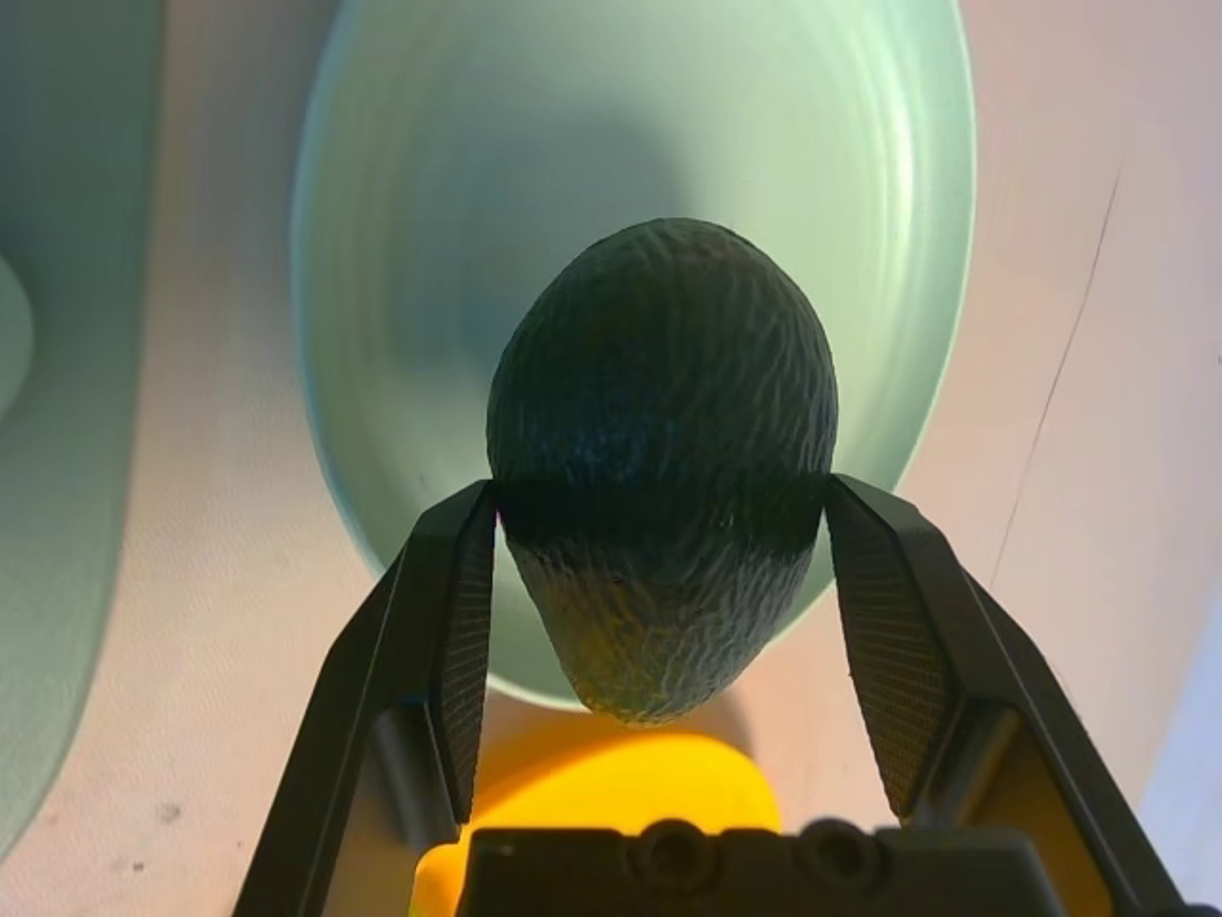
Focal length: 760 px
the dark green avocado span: 82 millimetres
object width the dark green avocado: 52 millimetres
